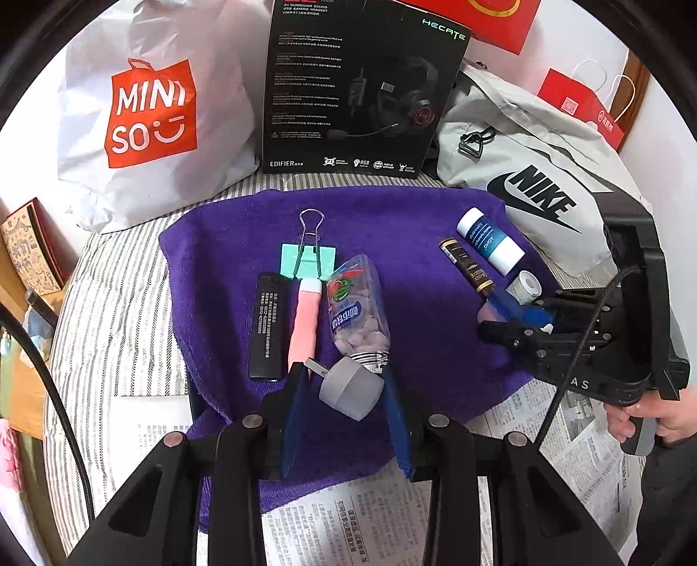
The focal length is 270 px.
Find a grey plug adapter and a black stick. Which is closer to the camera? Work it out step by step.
Grey plug adapter: pixel (350, 387), depth ~ 9.9 cm
Black stick: pixel (265, 325), depth ~ 16.8 cm
Comparison: 9.9 < 16.8
Closer: grey plug adapter
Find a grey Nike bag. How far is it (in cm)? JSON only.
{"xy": [536, 191], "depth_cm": 25.4}
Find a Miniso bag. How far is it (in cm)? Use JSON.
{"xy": [152, 113], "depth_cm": 12.1}
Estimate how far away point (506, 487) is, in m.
0.049
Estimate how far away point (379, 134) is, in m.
0.268
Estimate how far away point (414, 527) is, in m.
0.120
